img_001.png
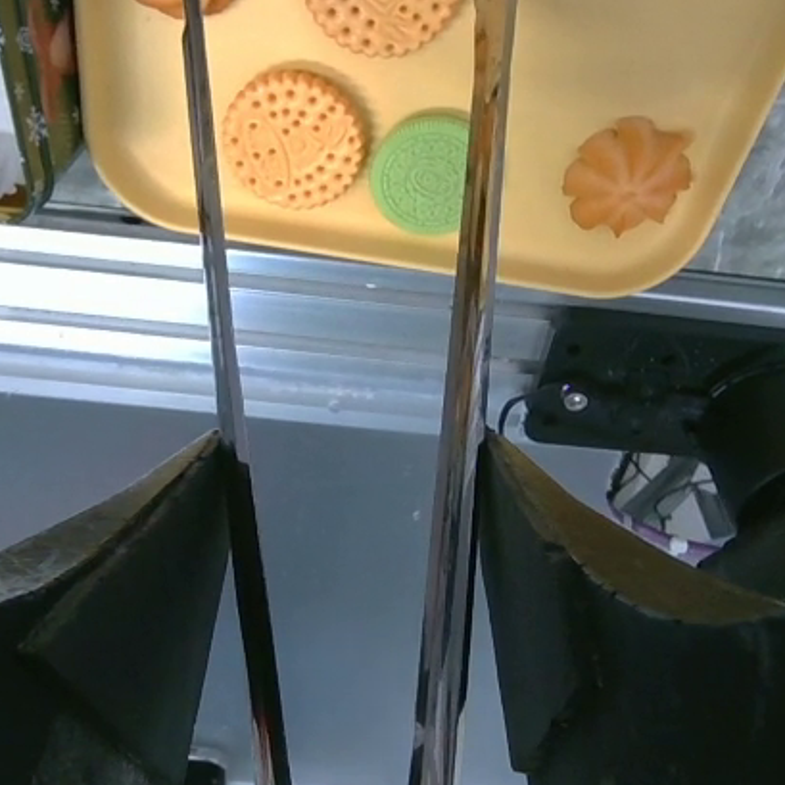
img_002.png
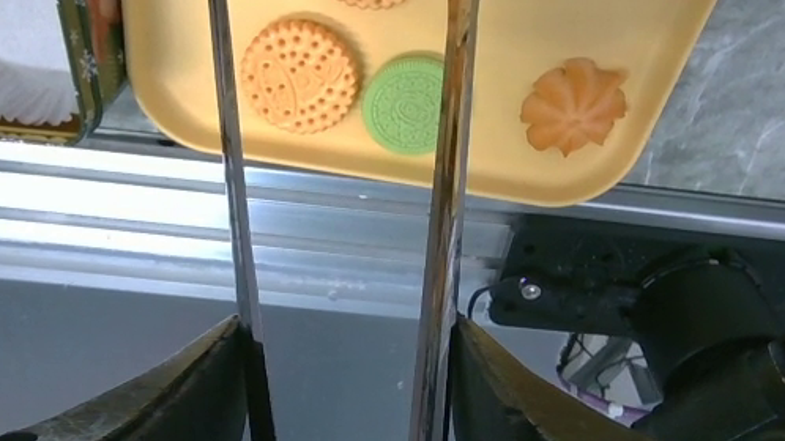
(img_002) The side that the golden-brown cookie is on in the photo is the right.
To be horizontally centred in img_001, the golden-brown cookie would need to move left.
